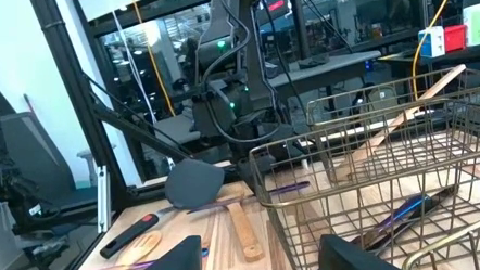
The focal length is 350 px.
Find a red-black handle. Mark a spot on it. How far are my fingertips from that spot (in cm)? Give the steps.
Where the fingertips would meet: at (265, 248), depth ≈ 10.9 cm
Red-black handle: at (137, 229), depth ≈ 60.8 cm
Forward = object depth - fingertip depth = 60.8 - 10.9 = 49.9 cm
Right of the fingertips ≈ -17.4 cm
Down from the fingertips ≈ 5.2 cm
Total distance = sqrt(forward^2 + right^2 + down^2) = sqrt(49.9^2 + (-17.4)^2 + 5.2^2) = 53.1 cm
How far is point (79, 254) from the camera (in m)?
0.63
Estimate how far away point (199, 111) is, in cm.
52.7
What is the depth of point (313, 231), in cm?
48.5
